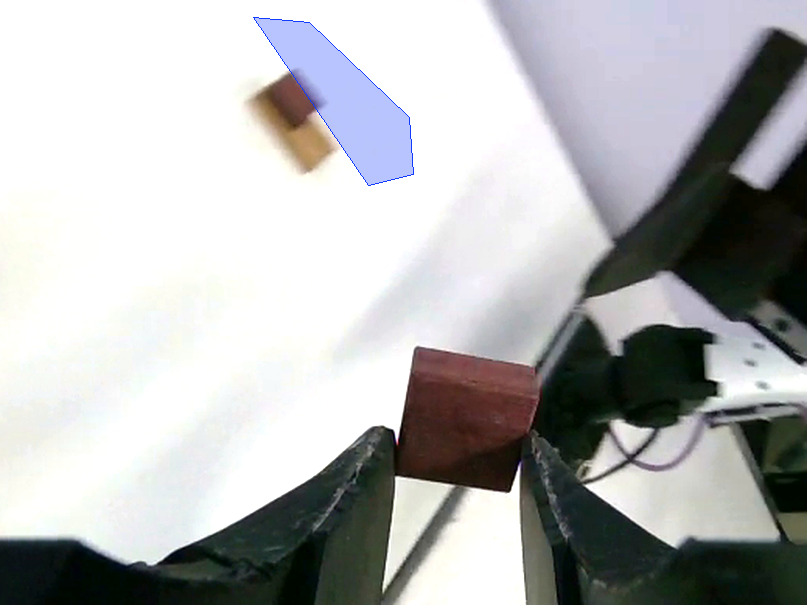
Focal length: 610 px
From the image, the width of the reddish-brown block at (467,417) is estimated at 0.030m.
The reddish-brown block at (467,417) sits 0.143m from the camera.
